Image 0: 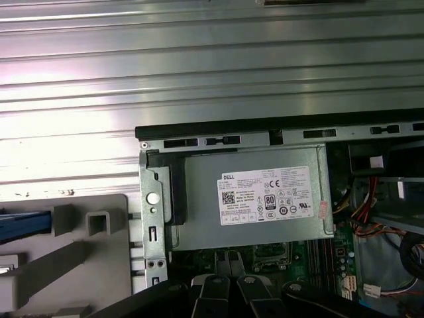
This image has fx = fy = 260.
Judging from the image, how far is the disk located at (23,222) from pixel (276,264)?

around 30.4 centimetres

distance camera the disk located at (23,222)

around 27.8 centimetres

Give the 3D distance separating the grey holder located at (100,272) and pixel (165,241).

around 21.8 centimetres

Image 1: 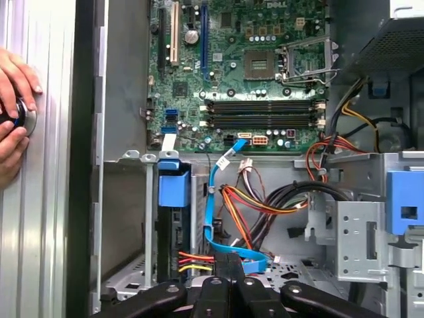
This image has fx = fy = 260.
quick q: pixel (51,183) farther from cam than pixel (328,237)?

yes

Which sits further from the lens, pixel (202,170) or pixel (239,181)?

pixel (239,181)

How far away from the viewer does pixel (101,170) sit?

around 22.5 centimetres

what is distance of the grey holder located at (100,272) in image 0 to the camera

around 35.8 centimetres

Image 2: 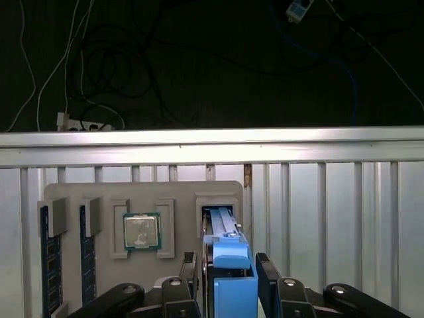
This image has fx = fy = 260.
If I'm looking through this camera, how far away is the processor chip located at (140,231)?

around 25.7 centimetres

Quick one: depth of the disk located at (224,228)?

around 16.6 centimetres

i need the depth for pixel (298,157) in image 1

around 36.0 centimetres

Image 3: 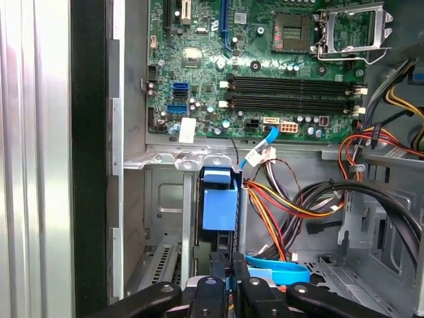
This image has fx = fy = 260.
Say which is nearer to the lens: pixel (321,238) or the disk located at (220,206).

the disk located at (220,206)

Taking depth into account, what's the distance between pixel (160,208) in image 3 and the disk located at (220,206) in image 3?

around 17.8 centimetres

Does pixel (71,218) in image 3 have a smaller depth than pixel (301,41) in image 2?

yes

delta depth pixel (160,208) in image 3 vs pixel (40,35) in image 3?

around 18.9 centimetres

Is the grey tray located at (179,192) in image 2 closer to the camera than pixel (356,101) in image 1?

yes

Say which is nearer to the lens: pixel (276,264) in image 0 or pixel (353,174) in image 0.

pixel (353,174) in image 0

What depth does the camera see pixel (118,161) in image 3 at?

around 15.5 centimetres

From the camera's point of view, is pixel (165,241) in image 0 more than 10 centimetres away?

yes

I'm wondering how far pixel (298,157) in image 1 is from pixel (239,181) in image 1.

around 8.7 centimetres

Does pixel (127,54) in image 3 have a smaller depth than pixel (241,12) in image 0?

yes

